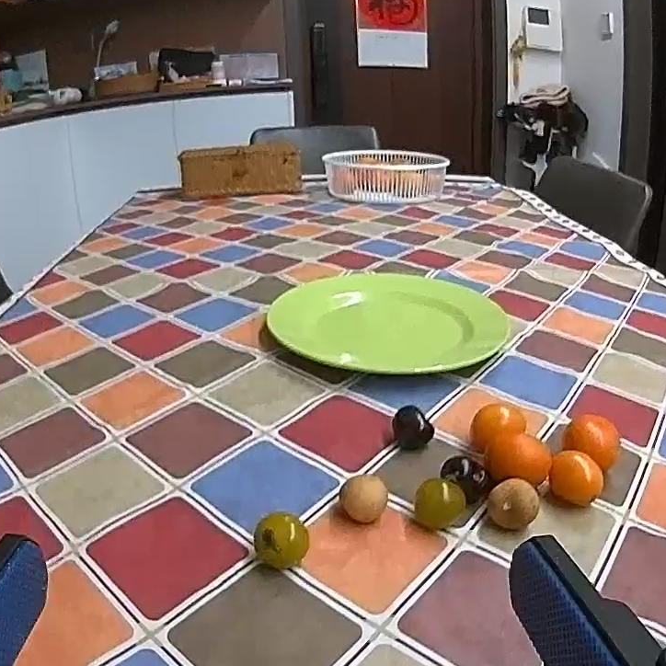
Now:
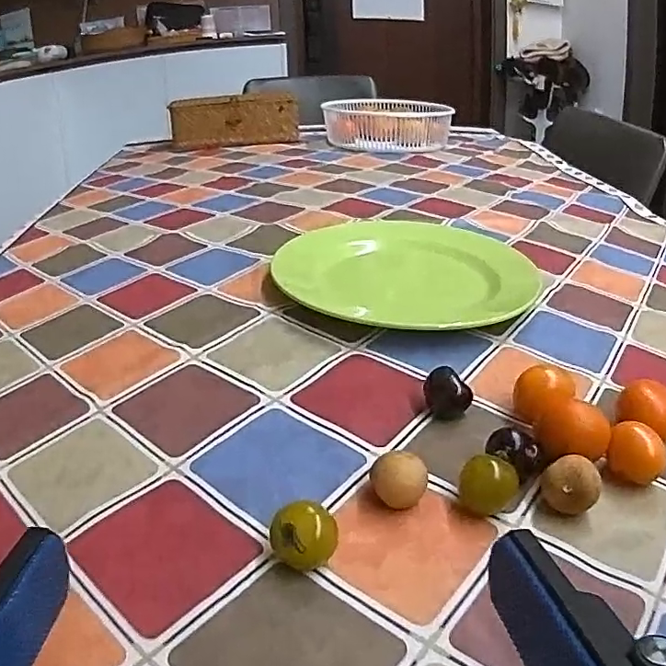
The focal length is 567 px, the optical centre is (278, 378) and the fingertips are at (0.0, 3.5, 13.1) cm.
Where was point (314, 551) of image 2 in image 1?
[287, 552]
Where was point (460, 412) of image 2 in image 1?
[423, 444]
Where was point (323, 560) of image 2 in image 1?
[296, 561]
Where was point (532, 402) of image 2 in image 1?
[485, 435]
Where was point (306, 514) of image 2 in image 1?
[282, 522]
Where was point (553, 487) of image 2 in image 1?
[495, 506]
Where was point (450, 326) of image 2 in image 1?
[424, 369]
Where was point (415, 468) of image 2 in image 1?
[376, 489]
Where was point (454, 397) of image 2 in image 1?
[418, 432]
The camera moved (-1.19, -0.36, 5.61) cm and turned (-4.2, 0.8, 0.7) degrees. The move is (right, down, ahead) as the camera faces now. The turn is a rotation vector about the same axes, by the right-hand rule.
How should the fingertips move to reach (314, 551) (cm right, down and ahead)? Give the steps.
Match in image 1: (287, 552)
Lens distortion: small
With the camera's turn undone = (287, 552) rotated by (4.2, -0.8, -0.7) degrees = (281, 507)
Shift in y = 507 − 551 = -44 px
Pixels from centre = 507 − 378 = 129 px
Depth = (focal length × move down − pixels from centre × move ahead) ÷ shift = (567 × (-0.36) − 129 × 5.61) ÷ (-44) = (-204.12 − 723.69) ÷ (-44) = -927.81 ÷ (-44) = 21.1 cm
Right of the camera ≈ 1.4 cm
Down from the camera ≈ 6.7 cm
Offset = (right, down, depth) − fingertips = (1.4, 6.7, 21.1) − (0.0, 3.5, 13.1) = (1.4, 3.2, 8.0) cm
If I closed now, would that point be between the fingertips? no
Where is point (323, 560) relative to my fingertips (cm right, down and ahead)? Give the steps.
Match in image 1: (296, 561)
Lens distortion: small
With the camera's turn undone = (296, 561) rotated by (4.2, -0.8, -0.7) degrees = (290, 516)
Shift in y = 516 − 560 = -44 px
Pixels from centre = 516 − 378 = 138 px
Depth = (focal length × move down − pixels from centre × move ahead) ÷ shift = (567 × (-0.36) − 138 × 5.61) ÷ (-44) = (-204.12 − 774.18) ÷ (-44) = -978.3 ÷ (-44) = 22.2 cm
Right of the camera ≈ 1.8 cm
Down from the camera ≈ 7.4 cm
Offset = (right, down, depth) − fingertips = (1.8, 7.4, 22.2) − (0.0, 3.5, 13.1) = (1.8, 3.9, 9.1) cm
If I closed now, would that point be between the fingertips? no
